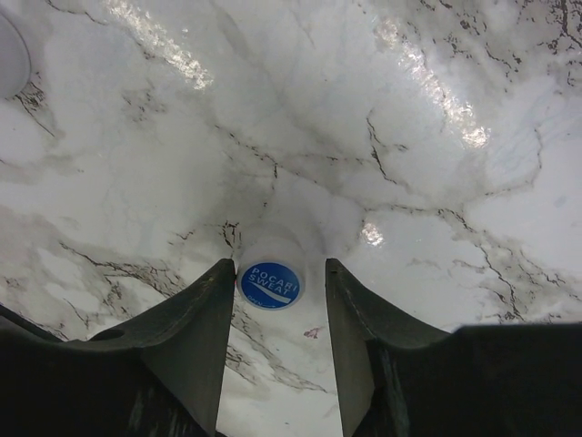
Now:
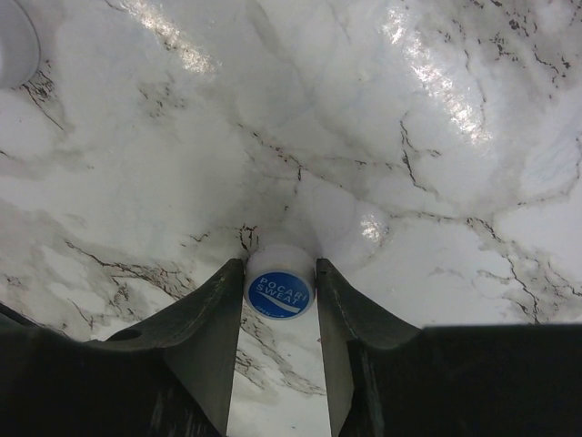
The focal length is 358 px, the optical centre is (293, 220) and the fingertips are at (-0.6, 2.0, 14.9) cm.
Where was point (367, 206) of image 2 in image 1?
[342, 200]
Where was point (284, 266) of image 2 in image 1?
[274, 257]
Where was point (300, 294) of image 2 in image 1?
[290, 284]
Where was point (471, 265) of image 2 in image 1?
[446, 255]
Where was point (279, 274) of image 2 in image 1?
[270, 265]
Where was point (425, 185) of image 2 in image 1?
[395, 178]
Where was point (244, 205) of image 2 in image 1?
[225, 203]
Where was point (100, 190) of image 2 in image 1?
[90, 193]
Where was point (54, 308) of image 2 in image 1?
[51, 308]
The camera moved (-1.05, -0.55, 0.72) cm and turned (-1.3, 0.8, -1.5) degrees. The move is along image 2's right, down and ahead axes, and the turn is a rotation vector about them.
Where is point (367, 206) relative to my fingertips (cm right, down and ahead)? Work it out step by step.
In image 1: (342, 200)
Lens distortion: small
With the camera's turn undone = (342, 200) rotated by (1.3, -0.8, 1.5) degrees = (338, 193)
Disparity in x = 338 - 367 = -29 px
Pixels from centre = 338 - 293 = 45 px
Depth = (focal length * move right - pixels from centre * move ahead) / disparity = (358 * (-1.05) - 45 * 0.72) / (-29) = (-375.9 - 32.4) / (-29) = -408.3 / (-29) = 14.1 cm
Right of the camera = (x - centre x) * depth / focal length = (367 - 293) * 14.1 / 358 = 2.9 cm
Down from the camera = (y - centre y) * depth / focal length = (206 - 220) * 14.1 / 358 = -0.6 cm
From the fingertips = (right, down, depth) - fingertips = (2.9, -0.6, 14.1) - (-0.6, 2.0, 14.9) = (3.5, -2.6, -0.8) cm
Is that point where the fingertips would close? no
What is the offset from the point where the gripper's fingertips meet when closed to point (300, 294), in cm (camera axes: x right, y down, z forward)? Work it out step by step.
In image 1: (290, 284)
Lens distortion: small
With the camera's turn undone = (290, 284) rotated by (1.3, -0.8, 1.5) degrees = (283, 276)
Disparity in y = 276 - 294 = -18 px
Pixels from centre = 276 - 220 = 56 px
Depth = (focal length * move down - pixels from centre * move ahead) / disparity = (358 * (-0.55) - 56 * 0.72) / (-18) = (-196.9 - 40.32) / (-18) = -237.22 / (-18) = 13.2 cm
Right of the camera = (x - centre x) * depth / focal length = (300 - 293) * 13.2 / 358 = 0.3 cm
Down from the camera = (y - centre y) * depth / focal length = (294 - 220) * 13.2 / 358 = 2.7 cm
From the fingertips = (right, down, depth) - fingertips = (0.3, 2.7, 13.2) - (-0.6, 2.0, 14.9) = (0.9, 0.7, -1.7) cm
Is that point where the fingertips would close? yes
